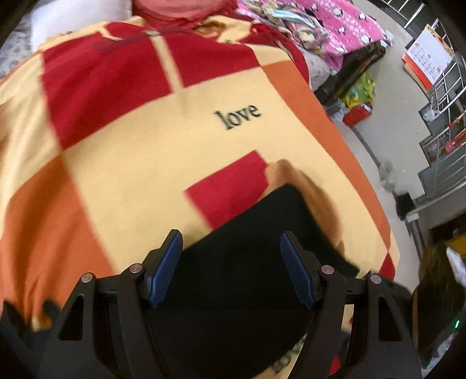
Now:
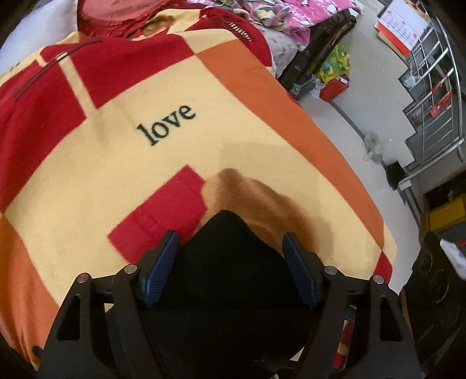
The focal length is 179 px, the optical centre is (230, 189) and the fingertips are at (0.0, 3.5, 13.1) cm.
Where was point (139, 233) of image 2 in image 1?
[214, 193]
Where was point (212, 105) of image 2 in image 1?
[272, 109]
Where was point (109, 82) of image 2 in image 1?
[195, 69]
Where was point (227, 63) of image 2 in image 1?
[284, 79]
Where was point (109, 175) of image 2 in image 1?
[191, 144]
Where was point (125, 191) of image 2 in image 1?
[203, 158]
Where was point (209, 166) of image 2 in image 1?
[270, 154]
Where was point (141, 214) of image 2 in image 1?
[217, 178]
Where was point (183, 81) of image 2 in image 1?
[252, 86]
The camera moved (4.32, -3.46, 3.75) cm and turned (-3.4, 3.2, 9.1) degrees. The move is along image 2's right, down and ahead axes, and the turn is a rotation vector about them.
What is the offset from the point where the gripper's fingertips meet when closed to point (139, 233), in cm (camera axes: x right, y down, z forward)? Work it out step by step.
In image 1: (214, 193)
Lens distortion: too large to triangulate
Estimated depth ≈ 11.4 cm
Right of the camera ≈ -6.5 cm
Down from the camera ≈ 3.1 cm
Offset = (right, down, depth) - fingertips = (-6.5, 3.1, 11.4) - (0.0, 3.5, 13.1) = (-6.5, -0.4, -1.7) cm
Between the fingers? no
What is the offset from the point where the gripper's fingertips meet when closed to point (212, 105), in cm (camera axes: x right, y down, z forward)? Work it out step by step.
In image 1: (272, 109)
Lens distortion: too large to triangulate
Estimated depth ≈ 16.6 cm
Right of the camera ≈ -1.9 cm
Down from the camera ≈ -8.6 cm
Offset = (right, down, depth) - fingertips = (-1.9, -8.6, 16.6) - (0.0, 3.5, 13.1) = (-1.9, -12.1, 3.5) cm
Between the fingers? no
